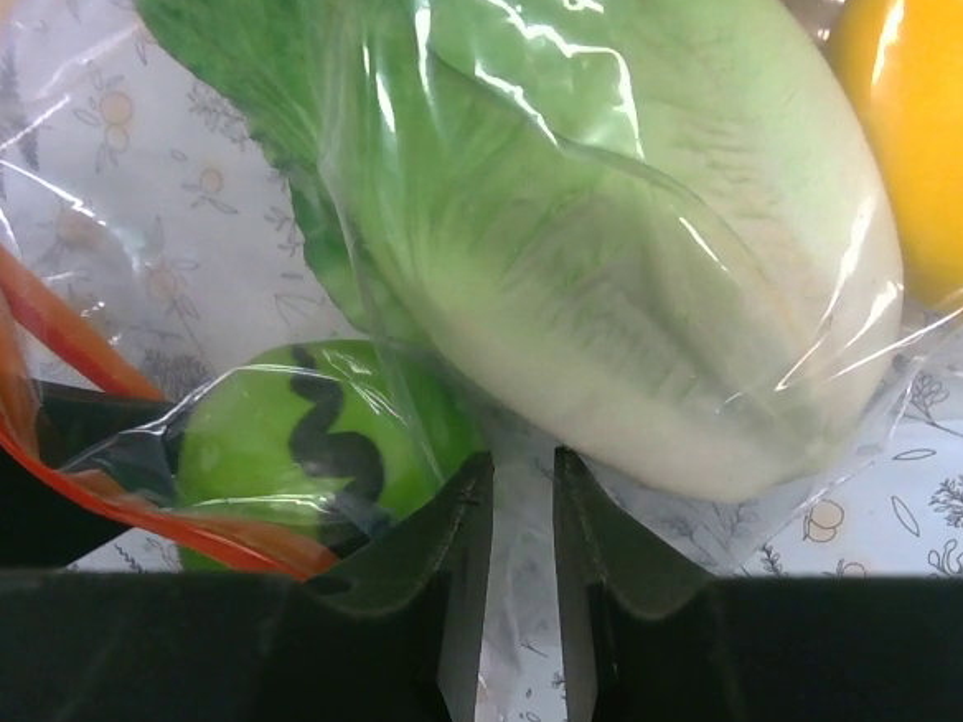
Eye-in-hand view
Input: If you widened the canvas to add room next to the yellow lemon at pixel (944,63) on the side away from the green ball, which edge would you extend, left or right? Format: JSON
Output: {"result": "right"}
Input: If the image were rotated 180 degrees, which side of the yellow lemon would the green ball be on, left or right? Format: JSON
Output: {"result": "right"}
